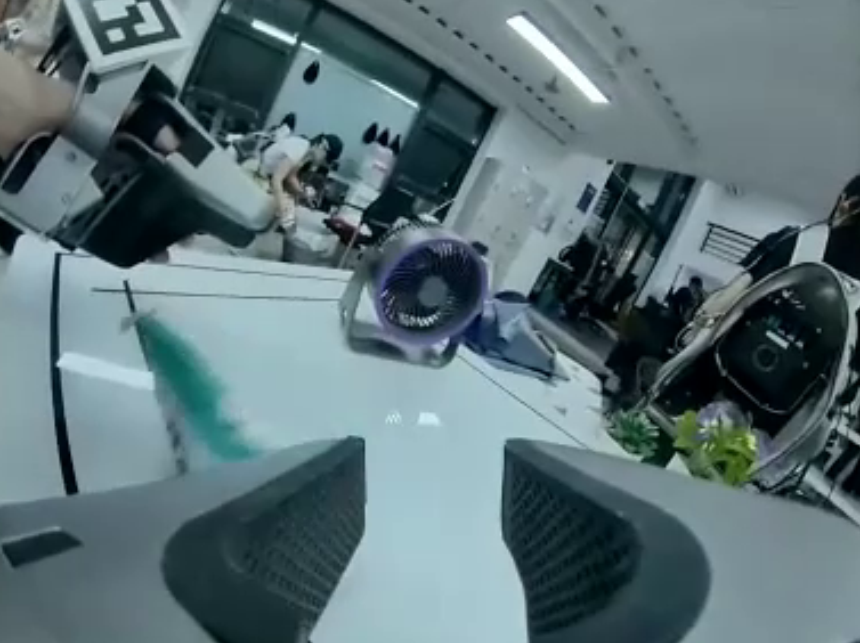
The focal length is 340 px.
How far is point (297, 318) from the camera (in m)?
0.435
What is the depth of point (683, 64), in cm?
207.8
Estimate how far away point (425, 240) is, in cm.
38.7
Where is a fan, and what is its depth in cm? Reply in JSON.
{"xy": [423, 277], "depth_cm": 41.1}
